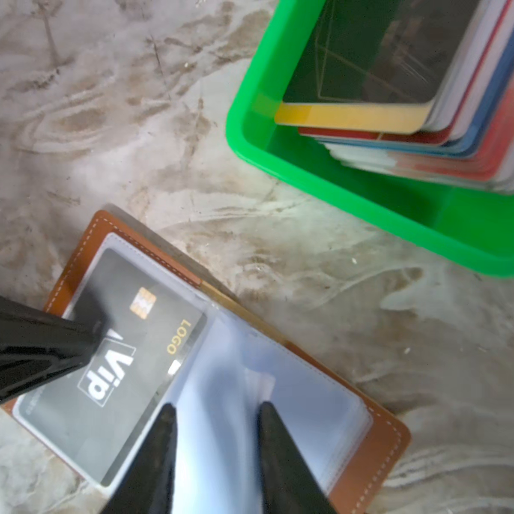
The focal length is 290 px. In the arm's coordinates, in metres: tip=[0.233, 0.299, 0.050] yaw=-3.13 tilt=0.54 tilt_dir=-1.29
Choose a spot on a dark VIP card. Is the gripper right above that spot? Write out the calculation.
Dark VIP card: pixel (91, 411)
Where the gripper would land: (226, 399)
Error right in the image ≈ -0.062 m
Error up in the image ≈ -0.012 m
Image right, in the arm's axes = (cos(yaw), sin(yaw)) = (cos(-3.13), sin(-3.13)) = (-1.000, -0.012)
Image up, in the arm's axes = (-sin(yaw), cos(yaw)) = (0.012, -1.000)
Move = error right * image right + error up * image up = -0.062 * (-1.000, -0.012) + (-0.012) * (0.012, -1.000) = (0.062, 0.013) m
Target = tip + move = (0.233, 0.299) + (0.062, 0.013) = (0.295, 0.312) m
Length of the move = sqrt(0.062^2 + 0.013^2) = 0.063 m
Lined up (within 0.02 m)? 0.063 >= 0.02, so no
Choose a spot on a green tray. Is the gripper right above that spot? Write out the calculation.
Green tray: pixel (494, 232)
Where the gripper would land: (226, 399)
Error right in the image ≈ 0.085 m
Error up in the image ≈ 0.057 m
Image right, in the arm's axes = (cos(yaw), sin(yaw)) = (cos(-3.13), sin(-3.13)) = (-1.000, -0.012)
Image up, in the arm's axes = (-sin(yaw), cos(yaw)) = (0.012, -1.000)
Move = error right * image right + error up * image up = 0.085 * (-1.000, -0.012) + 0.057 * (0.012, -1.000) = (-0.084, -0.058) m
Target = tip + move = (0.233, 0.299) + (-0.084, -0.058) = (0.149, 0.241) m
Length of the move = sqrt((-0.084)^2 + (-0.058)^2) = 0.102 m
Lined up (within 0.02 m)? 0.102 >= 0.02, so no
